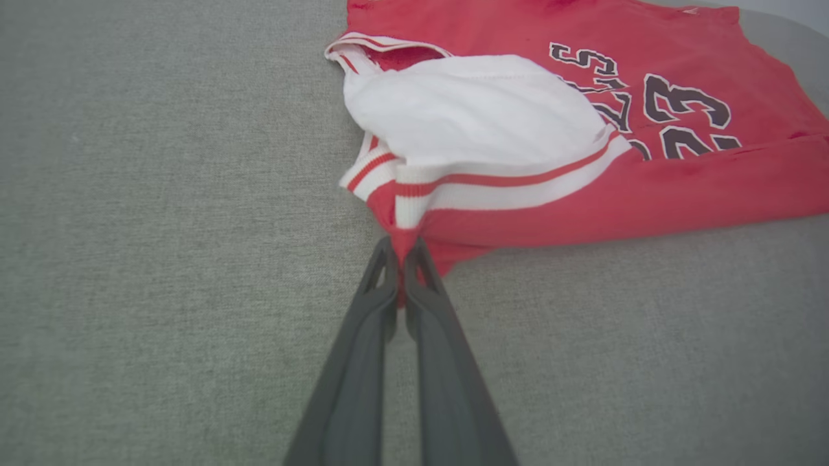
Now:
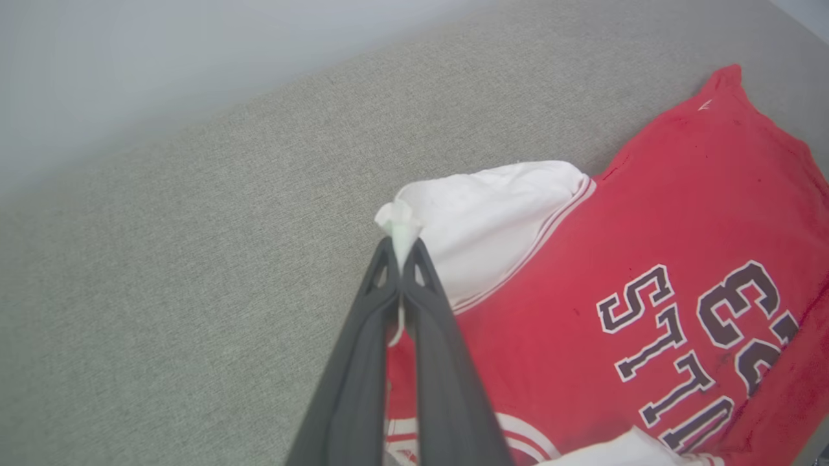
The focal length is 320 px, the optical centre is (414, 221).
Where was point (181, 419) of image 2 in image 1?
[206, 87]
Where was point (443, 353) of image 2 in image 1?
on the gripper
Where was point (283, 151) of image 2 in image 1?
out of view
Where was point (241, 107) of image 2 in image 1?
out of view
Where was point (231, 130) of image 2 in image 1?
out of view
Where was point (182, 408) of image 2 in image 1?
[212, 81]
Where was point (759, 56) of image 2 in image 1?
out of view
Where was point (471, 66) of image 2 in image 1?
out of view
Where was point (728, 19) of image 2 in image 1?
out of view
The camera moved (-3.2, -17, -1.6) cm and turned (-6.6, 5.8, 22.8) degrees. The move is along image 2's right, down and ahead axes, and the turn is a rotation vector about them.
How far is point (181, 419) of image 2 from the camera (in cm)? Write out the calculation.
In image 1: (206, 87)
Lens distortion: too large to triangulate
Depth by eye ≈ 19.3 cm
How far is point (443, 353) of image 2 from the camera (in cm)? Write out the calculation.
In image 1: it moves with the camera, so can't triangulate
Depth by eye ≈ 6.4 cm
